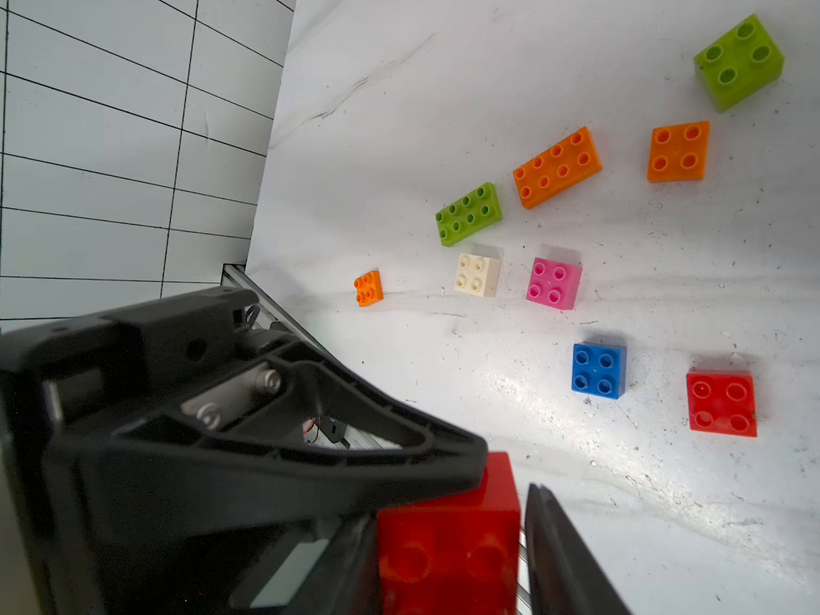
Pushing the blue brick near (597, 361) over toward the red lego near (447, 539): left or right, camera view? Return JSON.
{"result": "left"}

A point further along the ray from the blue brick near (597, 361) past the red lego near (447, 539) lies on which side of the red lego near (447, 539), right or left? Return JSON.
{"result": "left"}

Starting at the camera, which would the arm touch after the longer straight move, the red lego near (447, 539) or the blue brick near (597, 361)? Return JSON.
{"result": "the blue brick"}

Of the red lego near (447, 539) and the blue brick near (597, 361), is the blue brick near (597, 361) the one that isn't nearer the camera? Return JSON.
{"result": "yes"}

